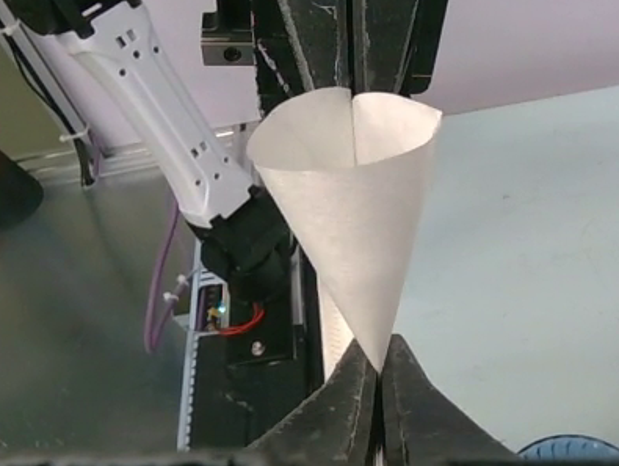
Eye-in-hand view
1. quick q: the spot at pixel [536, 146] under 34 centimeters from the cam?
no
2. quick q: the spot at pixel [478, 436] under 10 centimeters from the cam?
yes
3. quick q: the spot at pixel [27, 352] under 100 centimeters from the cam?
yes
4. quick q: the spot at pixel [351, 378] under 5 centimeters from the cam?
no
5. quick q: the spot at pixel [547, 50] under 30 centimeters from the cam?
no
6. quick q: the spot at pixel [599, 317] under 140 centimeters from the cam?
yes
